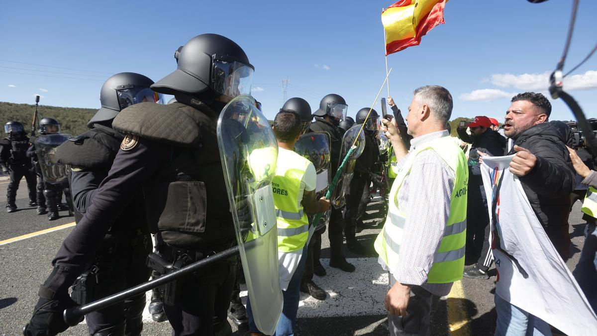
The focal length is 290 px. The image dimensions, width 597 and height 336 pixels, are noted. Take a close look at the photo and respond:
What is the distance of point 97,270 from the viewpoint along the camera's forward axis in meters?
1.79

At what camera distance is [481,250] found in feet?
13.6

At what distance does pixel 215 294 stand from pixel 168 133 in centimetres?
91

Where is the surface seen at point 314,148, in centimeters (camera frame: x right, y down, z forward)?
(16, -20, 302)

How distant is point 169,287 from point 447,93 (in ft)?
6.32

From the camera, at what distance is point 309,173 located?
2.11 m

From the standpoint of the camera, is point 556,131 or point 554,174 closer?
point 554,174

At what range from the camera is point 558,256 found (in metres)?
1.75

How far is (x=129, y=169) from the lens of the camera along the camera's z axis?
1.31 meters

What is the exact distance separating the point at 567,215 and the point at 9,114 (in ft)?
150

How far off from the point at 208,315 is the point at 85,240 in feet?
2.27

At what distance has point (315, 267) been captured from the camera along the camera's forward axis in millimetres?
3809

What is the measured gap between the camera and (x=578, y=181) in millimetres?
4680

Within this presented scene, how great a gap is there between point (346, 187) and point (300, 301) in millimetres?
1470

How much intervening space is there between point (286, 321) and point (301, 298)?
110 cm

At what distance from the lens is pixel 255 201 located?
1.27 metres

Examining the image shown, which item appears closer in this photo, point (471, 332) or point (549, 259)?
point (549, 259)

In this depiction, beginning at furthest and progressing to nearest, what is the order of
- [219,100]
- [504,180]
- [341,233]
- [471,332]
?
1. [341,233]
2. [471,332]
3. [504,180]
4. [219,100]

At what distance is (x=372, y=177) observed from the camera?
5.64 m

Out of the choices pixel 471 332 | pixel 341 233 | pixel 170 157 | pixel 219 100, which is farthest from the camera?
pixel 341 233

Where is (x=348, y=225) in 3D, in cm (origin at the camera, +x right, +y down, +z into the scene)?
(78, 90, 460)

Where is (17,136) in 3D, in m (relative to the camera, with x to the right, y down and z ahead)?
(-7.26, -0.81, 7.57)
